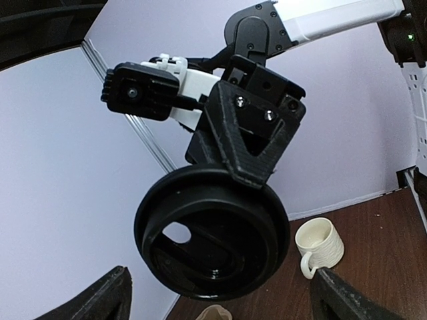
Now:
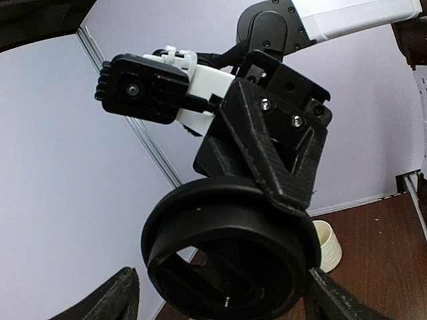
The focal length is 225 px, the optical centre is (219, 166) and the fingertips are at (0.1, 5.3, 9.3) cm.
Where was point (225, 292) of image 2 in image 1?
[211, 265]
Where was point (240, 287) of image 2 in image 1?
[223, 258]
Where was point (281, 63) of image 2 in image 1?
[258, 66]
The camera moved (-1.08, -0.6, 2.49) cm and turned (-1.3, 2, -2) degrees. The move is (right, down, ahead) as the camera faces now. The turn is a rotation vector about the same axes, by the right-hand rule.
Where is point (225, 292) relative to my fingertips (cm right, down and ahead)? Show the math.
Same point in image 1: (211, 265)
Lens distortion: too large to triangulate
Depth ~ 9.0 cm
Right of the camera ~ 0.3 cm
Down from the camera ~ 5.6 cm
From the fingertips = (right, down, depth) - fingertips = (0.3, 5.6, 9.0) - (0.1, 5.3, 9.3) = (0.2, 0.3, -0.3) cm
Would closing now pinch that exact spot? yes
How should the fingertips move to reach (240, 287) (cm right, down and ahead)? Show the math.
Same point in image 1: (223, 258)
Lens distortion: too large to triangulate
Depth ~ 8.9 cm
Right of the camera ~ 0.9 cm
Down from the camera ~ 5.3 cm
From the fingertips = (right, down, depth) - fingertips = (0.9, 5.3, 8.9) - (0.1, 5.3, 9.3) = (0.8, 0.0, -0.4) cm
Would closing now pinch that exact spot? yes
